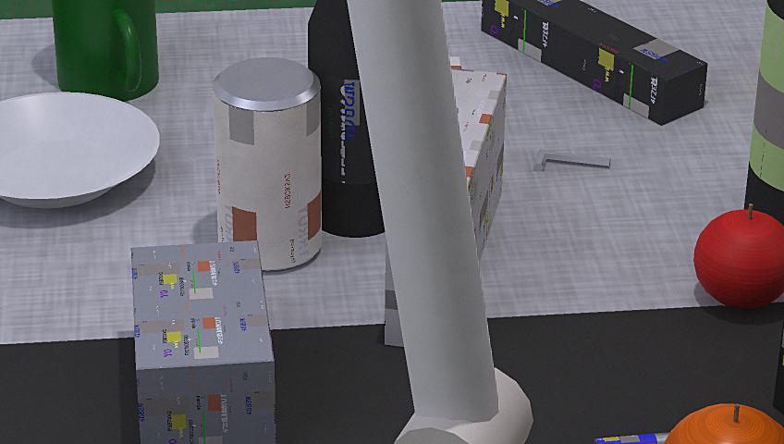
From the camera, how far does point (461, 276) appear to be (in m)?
0.982

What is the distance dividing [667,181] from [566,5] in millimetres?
206

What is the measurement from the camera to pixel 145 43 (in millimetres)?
1554

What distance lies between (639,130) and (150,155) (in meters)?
0.346

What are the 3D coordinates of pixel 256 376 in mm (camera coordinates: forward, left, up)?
(1190, 74, -84)

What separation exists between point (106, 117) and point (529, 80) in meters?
0.312

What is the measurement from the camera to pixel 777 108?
53.76 inches

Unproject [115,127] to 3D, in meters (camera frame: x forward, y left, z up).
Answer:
(1.503, 0.191, 0.065)

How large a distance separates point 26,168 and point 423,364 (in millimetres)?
547

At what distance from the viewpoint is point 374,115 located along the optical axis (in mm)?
948

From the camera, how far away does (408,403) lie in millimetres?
1257

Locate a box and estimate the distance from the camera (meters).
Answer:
[602, 55], 1.564 meters

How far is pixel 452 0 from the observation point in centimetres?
309.2

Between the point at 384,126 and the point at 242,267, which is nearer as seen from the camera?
the point at 384,126

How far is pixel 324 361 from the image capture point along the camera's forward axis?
50.89 inches

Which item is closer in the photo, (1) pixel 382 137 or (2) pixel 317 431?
(1) pixel 382 137

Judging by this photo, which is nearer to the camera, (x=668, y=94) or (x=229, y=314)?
(x=229, y=314)

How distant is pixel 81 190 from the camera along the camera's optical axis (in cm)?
145.0
